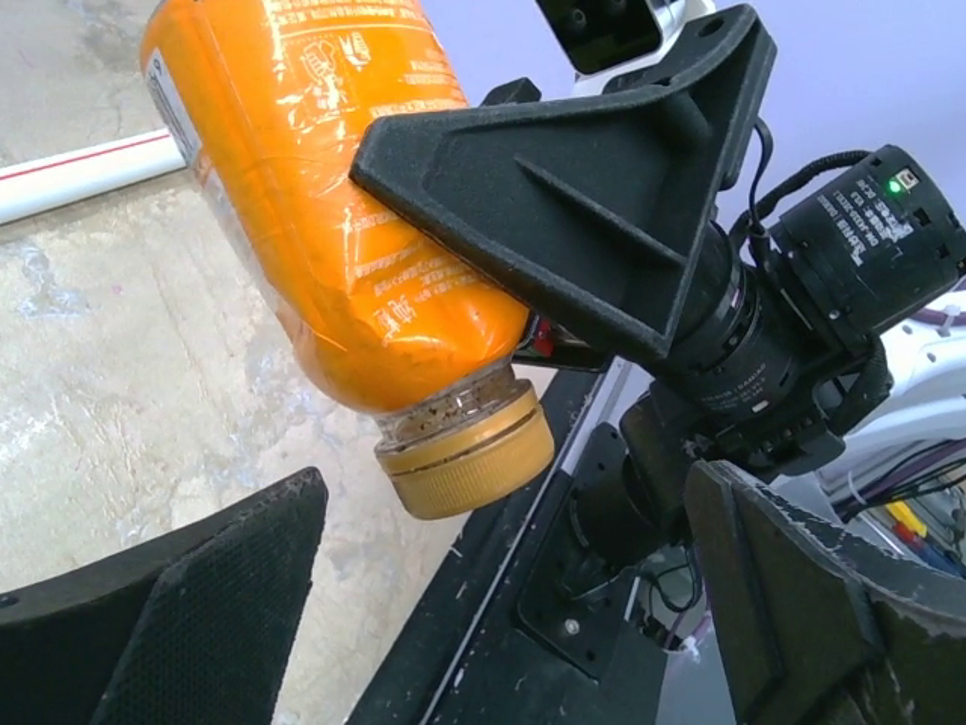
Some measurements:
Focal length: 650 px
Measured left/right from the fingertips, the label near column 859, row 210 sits 11.8 centimetres to the right.
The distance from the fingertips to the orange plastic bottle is 9.3 centimetres.
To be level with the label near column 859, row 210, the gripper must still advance 11.6 centimetres.
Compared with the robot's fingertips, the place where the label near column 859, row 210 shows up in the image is higher.
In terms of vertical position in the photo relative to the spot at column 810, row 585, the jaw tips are further up.
